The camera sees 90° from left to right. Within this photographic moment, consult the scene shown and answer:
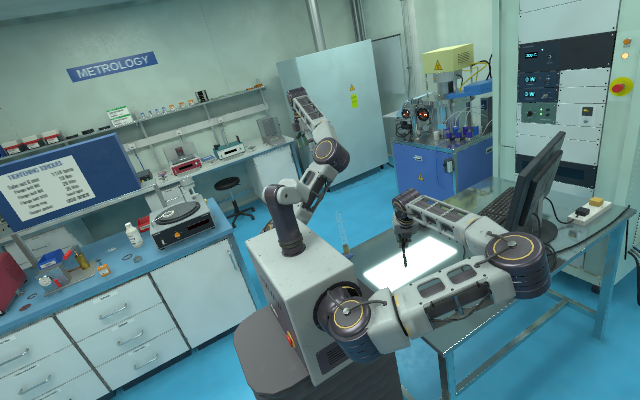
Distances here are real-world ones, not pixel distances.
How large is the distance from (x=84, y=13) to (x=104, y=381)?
3.577 m

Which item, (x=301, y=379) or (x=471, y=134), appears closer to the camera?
(x=301, y=379)

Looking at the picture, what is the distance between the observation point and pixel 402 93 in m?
4.405

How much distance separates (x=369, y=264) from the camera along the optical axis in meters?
1.501

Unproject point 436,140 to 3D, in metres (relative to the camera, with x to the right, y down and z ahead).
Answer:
(0.993, -0.507, 2.719)

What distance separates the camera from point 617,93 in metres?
1.489

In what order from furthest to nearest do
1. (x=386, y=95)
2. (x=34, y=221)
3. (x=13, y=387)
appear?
1. (x=386, y=95)
2. (x=34, y=221)
3. (x=13, y=387)

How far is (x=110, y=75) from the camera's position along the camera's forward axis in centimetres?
361.4

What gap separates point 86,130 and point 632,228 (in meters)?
4.630

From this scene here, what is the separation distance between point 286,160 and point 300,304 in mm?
3524

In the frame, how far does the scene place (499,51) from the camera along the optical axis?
1.879m

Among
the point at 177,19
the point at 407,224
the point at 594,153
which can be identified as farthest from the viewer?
the point at 177,19

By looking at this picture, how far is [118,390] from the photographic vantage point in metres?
2.178

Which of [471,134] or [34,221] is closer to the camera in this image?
[34,221]

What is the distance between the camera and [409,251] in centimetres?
152.0

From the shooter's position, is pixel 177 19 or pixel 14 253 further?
pixel 177 19

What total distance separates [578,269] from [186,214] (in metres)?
2.479

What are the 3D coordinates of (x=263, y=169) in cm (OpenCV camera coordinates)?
(-71.3, -38.5, 402.6)

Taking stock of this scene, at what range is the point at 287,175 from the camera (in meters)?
4.201

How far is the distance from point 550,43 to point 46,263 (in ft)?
10.814

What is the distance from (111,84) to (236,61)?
1.479m

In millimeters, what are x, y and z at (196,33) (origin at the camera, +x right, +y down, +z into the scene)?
(-1504, -2027, 3885)

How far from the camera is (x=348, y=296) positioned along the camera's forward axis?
739mm
